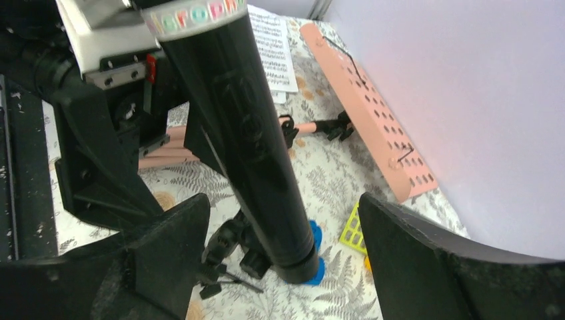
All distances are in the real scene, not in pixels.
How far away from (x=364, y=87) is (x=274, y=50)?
23.5 cm

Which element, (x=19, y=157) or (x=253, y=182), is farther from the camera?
(x=19, y=157)

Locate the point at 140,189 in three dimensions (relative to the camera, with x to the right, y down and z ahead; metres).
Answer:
(-0.093, 0.016, 0.184)

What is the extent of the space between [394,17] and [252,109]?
28.62 inches

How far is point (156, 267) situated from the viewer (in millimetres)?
86

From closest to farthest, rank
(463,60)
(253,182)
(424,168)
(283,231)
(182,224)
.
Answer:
(182,224) < (253,182) < (283,231) < (463,60) < (424,168)

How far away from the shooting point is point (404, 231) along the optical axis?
90 millimetres

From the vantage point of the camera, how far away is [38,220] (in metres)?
0.33

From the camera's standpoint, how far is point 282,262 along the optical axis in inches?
6.46

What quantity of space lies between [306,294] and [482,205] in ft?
1.45

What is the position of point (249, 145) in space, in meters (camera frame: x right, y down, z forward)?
(-0.014, -0.007, 0.117)

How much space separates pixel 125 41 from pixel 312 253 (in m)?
0.18

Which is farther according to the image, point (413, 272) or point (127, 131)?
point (127, 131)

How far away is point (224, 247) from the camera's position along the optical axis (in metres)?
0.21

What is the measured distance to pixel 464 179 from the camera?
624 mm

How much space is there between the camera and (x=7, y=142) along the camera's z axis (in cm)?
35.4

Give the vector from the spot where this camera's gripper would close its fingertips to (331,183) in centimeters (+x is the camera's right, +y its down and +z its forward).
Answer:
(8.6, 1.8, 38.6)

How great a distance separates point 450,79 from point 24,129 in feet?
2.44

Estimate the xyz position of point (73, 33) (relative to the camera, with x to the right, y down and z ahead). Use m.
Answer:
(-0.119, -0.073, 0.160)

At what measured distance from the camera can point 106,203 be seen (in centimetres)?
18.9

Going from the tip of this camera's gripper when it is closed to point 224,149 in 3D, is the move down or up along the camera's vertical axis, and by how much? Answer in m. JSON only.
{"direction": "up", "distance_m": 0.024}

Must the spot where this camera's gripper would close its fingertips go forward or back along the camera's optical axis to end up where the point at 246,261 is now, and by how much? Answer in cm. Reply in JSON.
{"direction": "forward", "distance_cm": 3.4}

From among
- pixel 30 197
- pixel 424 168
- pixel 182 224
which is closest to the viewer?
pixel 182 224

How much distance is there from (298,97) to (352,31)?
33.1cm

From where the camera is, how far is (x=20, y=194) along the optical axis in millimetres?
332

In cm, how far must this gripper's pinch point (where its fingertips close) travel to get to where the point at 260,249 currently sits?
5.4

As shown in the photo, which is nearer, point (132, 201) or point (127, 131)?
point (132, 201)
